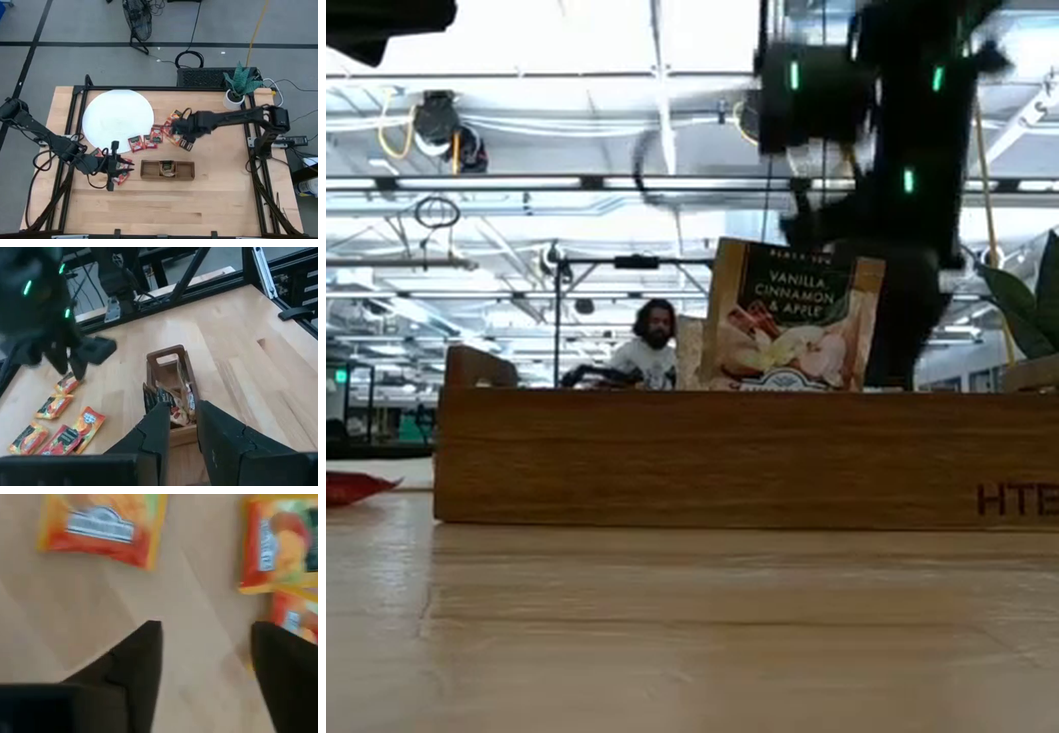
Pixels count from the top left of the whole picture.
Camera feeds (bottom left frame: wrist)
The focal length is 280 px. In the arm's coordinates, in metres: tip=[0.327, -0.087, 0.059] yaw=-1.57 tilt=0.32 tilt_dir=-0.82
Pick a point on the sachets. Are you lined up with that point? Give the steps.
Sachets: pixel (287, 539)
Spot straight below the gripper: (173, 595)
Error right in the image ≈ 0.076 m
Error up in the image ≈ 0.033 m
Image right, in the arm's axes = (cos(yaw), sin(yaw)) = (cos(-1.57), sin(-1.57)) = (0.001, -1.000)
Image up, in the arm's axes = (-sin(yaw), cos(yaw)) = (1.000, 0.001)
Move = error right × image right + error up × image up = 0.076 × (0.001, -1.000) + 0.033 × (1.000, 0.001) = (0.033, -0.076) m
Goal = tip + move = (0.327, -0.087) + (0.033, -0.076) = (0.360, -0.163) m
Length of the move = √(0.033² + (-0.076)²) = 0.083 m
Lined up (within 0.02 m)? 0.083 ≥ 0.02, so no
